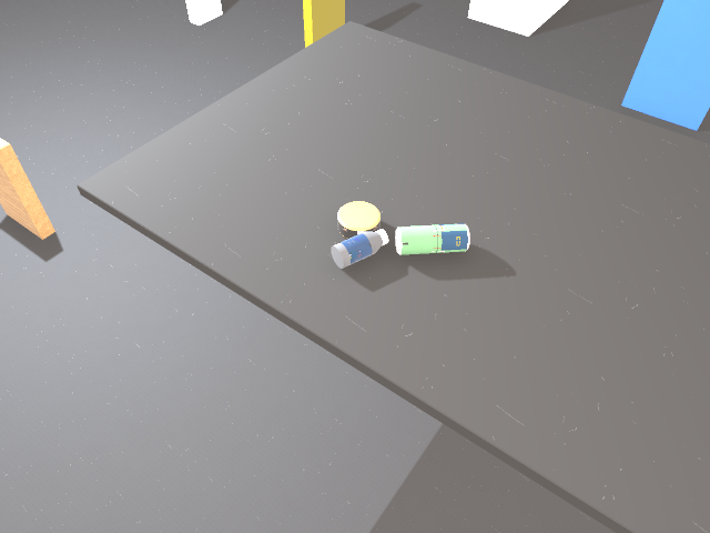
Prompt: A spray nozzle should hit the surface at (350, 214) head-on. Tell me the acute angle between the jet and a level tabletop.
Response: ~90 deg.

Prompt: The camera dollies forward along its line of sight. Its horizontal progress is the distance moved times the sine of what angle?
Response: ~42 deg.

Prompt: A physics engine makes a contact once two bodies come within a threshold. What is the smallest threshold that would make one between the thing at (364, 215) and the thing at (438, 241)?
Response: ~0.039 metres.

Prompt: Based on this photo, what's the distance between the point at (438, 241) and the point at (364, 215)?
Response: ~0.156 metres.

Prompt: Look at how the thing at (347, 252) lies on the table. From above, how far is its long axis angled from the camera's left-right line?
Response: ~33 deg.

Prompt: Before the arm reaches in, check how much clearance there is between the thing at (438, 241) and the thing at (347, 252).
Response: ~0.015 metres.

